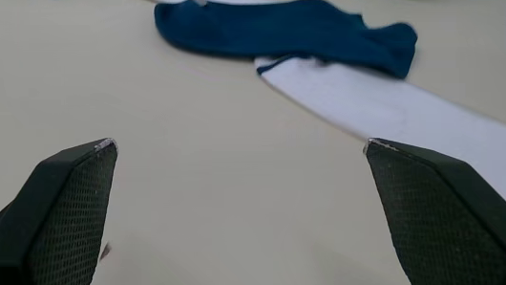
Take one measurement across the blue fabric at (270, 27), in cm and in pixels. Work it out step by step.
Real span ~ 20.4 cm
Endpoints: (155, 13), (415, 45)
Apparent span = sqrt((415 - 155)**2 + (45 - 13)**2) = 262 px
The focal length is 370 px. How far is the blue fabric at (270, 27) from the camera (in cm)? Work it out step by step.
Depth = focal length * real span / apparent span = 370 * 20.4 / 262 = 28.8 cm
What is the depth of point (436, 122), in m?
0.224
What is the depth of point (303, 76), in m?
0.254
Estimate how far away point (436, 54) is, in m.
0.296
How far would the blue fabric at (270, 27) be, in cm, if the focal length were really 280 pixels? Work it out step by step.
Depth = focal length * real span / apparent span = 280 * 20.4 / 262 = 21.8 cm
